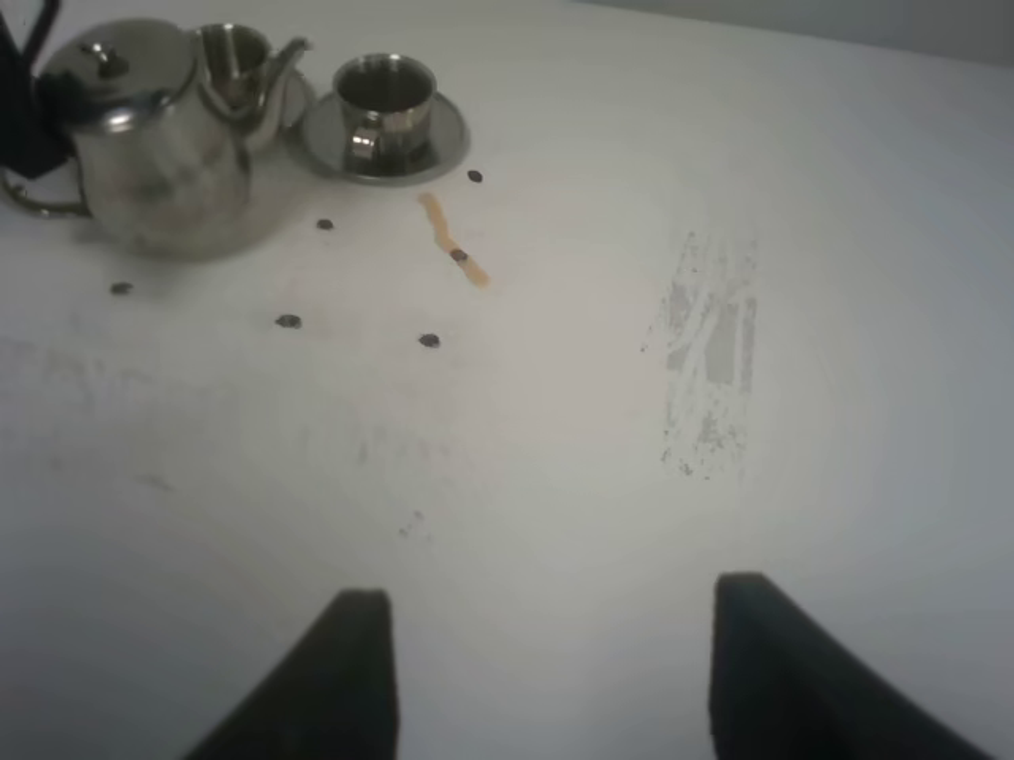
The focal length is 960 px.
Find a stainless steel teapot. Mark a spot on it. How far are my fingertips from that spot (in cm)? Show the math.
Where the fingertips would meet: pixel (530, 621), depth ~ 12.0 cm
Stainless steel teapot: pixel (163, 154), depth ~ 43.6 cm
Forward = object depth - fingertip depth = 43.6 - 12.0 = 31.6 cm
Right of the fingertips ~ -15.8 cm
Down from the fingertips ~ -13.2 cm
Straight-line distance = sqrt(forward**2 + right**2 + down**2) = sqrt(31.6**2 + (-15.8)**2 + (-13.2)**2) = 37.7 cm
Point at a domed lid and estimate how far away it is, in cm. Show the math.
Location: (124, 70)
Edges: (51, 115), (186, 34)
Apparent size = sqrt((186 - 51)**2 + (115 - 34)**2) = 157 px
Actual size ~ 7.0 cm
Distance = focal length * actual size / apparent size = 960 * 7.0 / 157 = 42.8 cm
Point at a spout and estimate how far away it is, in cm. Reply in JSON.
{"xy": [265, 119], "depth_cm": 57.2}
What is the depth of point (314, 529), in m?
0.418
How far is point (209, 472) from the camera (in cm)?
43.3
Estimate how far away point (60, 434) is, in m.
0.440
